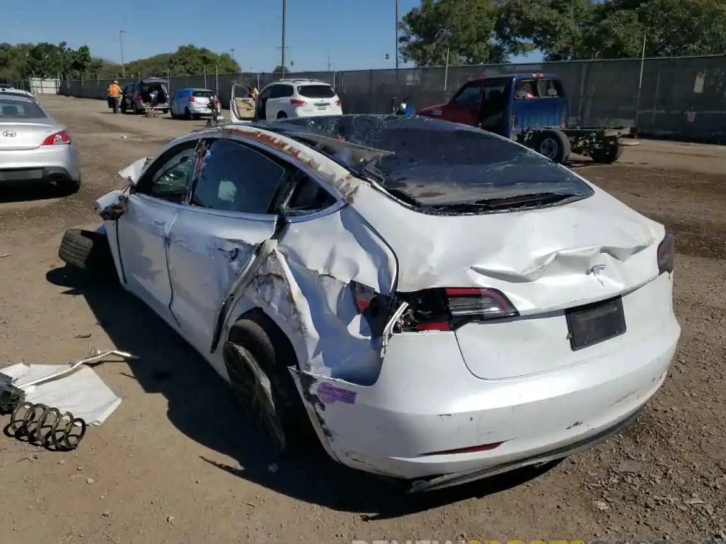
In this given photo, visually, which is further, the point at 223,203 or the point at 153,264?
the point at 153,264

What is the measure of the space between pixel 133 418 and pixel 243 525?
1168 mm

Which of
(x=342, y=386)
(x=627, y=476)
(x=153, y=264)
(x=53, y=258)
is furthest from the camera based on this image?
(x=53, y=258)

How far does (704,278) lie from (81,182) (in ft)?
31.3

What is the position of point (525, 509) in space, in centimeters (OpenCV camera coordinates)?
(71, 104, 290)

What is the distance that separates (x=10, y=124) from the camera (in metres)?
8.84

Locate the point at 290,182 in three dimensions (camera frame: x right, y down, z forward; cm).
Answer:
(-35, -43, 322)

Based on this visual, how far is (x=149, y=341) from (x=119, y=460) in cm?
148

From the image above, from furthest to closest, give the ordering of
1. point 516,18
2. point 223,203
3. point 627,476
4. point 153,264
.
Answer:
1. point 516,18
2. point 153,264
3. point 223,203
4. point 627,476

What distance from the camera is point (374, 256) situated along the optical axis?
255cm

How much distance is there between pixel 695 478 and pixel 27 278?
5.59m

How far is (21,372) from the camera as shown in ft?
13.4

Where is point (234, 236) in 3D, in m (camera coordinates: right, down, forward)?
(-0.65, -0.18, 3.33)

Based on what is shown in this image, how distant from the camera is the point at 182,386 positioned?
3995 mm

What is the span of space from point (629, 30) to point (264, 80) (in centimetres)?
2135

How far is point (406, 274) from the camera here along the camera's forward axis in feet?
7.95

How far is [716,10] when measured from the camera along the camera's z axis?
36006mm

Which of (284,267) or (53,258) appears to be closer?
(284,267)

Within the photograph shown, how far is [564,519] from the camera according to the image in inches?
111

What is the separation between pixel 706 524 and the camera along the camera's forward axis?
276cm

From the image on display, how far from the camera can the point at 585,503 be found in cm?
292

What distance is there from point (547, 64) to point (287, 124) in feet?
70.3

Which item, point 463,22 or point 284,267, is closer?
point 284,267
